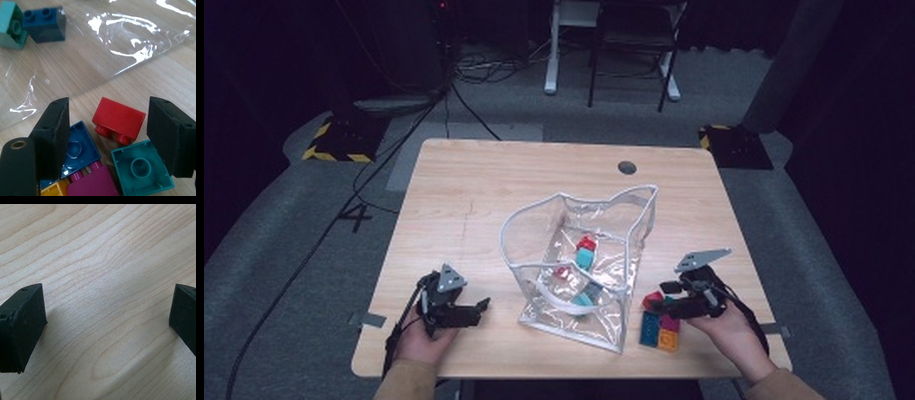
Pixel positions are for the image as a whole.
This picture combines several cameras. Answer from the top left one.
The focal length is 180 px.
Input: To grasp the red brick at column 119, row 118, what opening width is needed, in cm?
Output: Measured across, the red brick at column 119, row 118 comes to 3.1 cm.
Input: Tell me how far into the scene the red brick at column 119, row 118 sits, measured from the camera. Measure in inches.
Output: The distance from the camera to the red brick at column 119, row 118 is 4.7 in.
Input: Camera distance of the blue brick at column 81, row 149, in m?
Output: The camera is separated from the blue brick at column 81, row 149 by 0.133 m.
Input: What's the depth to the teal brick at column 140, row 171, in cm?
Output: The teal brick at column 140, row 171 appears at a camera distance of 12.0 cm.
